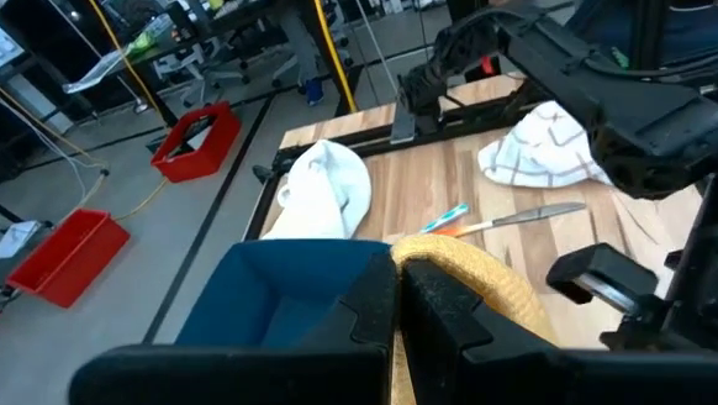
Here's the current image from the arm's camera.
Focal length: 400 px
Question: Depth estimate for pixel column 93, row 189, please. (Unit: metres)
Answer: Roughly 3.08 m.

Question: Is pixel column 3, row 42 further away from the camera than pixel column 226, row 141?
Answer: yes

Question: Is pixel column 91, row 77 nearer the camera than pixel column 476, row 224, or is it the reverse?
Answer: Pixel column 476, row 224 is nearer.

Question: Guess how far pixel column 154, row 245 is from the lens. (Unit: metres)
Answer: Its depth is about 2.27 m.

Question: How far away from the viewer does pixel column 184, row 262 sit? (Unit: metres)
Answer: Its depth is about 2.06 m.

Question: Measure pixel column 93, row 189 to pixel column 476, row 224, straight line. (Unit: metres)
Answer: About 3.35 m.

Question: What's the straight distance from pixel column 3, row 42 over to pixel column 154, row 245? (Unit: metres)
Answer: Roughly 2.76 m in a straight line.

